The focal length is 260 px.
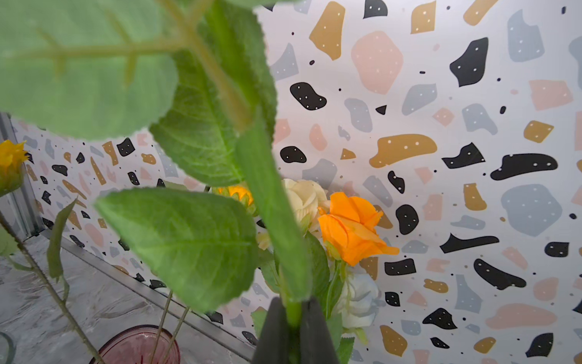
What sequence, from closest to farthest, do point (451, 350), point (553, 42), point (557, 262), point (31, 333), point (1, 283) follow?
point (553, 42) < point (557, 262) < point (451, 350) < point (31, 333) < point (1, 283)

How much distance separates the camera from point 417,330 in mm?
419

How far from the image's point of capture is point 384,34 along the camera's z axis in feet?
0.881

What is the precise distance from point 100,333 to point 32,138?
405mm

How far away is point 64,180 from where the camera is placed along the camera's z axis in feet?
1.913

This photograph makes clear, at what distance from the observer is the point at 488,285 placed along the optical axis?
0.344 meters

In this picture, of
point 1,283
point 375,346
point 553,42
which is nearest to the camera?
point 553,42

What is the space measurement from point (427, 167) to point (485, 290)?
0.181 meters

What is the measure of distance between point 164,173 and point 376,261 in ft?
1.258

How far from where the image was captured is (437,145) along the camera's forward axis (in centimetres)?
29.6

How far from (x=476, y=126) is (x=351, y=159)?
5.58 inches

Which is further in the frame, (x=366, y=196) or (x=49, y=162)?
(x=49, y=162)

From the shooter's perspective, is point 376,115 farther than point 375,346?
No

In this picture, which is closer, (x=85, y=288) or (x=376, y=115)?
(x=376, y=115)

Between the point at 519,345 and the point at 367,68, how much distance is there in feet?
1.336

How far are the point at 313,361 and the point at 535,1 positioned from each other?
1.067ft

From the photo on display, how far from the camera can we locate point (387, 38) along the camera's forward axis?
269 mm

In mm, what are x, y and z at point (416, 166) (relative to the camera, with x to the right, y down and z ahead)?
(155, -18, 315)

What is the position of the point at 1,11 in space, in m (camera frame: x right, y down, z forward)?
(-0.049, -0.027, 0.043)

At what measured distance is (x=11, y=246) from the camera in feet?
0.834

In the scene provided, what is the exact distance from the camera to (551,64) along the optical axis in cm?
23.2

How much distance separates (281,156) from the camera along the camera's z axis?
0.376 metres

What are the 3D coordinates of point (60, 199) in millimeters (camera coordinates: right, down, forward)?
(-543, 37, 622)
